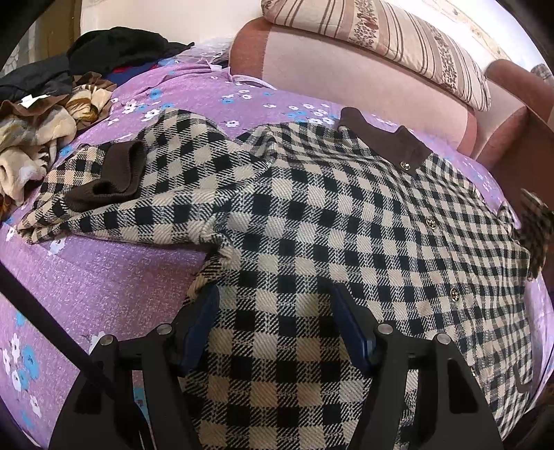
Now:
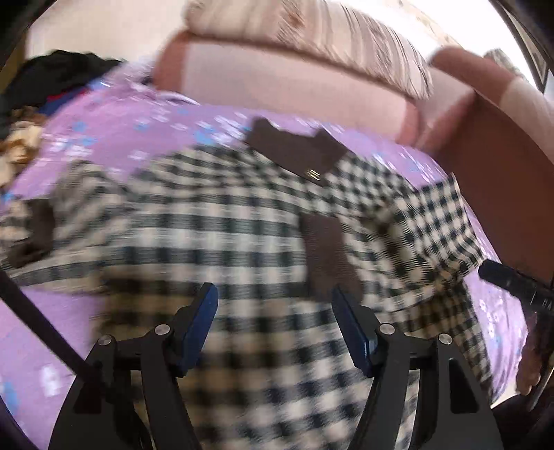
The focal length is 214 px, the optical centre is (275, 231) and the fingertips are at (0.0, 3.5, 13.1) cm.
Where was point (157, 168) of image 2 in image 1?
[269, 132]
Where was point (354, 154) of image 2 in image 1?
[434, 153]
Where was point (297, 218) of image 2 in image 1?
[402, 199]
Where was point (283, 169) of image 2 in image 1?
[380, 157]
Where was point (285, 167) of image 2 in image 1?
[381, 155]
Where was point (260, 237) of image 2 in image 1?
[380, 209]
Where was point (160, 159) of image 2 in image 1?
[269, 126]
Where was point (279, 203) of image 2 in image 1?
[388, 182]
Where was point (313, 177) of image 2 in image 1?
[404, 169]
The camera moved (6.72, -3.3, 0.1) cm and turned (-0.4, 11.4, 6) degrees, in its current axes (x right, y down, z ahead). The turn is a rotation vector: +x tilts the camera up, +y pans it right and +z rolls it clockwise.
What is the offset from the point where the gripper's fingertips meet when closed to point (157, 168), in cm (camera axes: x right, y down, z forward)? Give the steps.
Match in image 1: (269, 132)
Lens distortion: too large to triangulate
Depth ~ 19.7 cm
Right of the camera ~ -12.6 cm
Down from the camera ~ -6.8 cm
From the fingertips = (right, down, depth) - fingertips = (-12.6, -6.8, 19.7) - (0.0, 3.5, 13.1) = (-12.6, -10.3, 6.6) cm
Between the fingers? no
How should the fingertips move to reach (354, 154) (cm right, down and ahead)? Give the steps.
Match in image 1: (434, 153)
Lens distortion: too large to triangulate
Depth ~ 30.9 cm
Right of the camera ~ 12.6 cm
Down from the camera ~ -12.3 cm
From the fingertips = (right, down, depth) - fingertips = (12.6, -12.3, 30.9) - (0.0, 3.5, 13.1) = (12.6, -15.8, 17.8) cm
Between the fingers? no
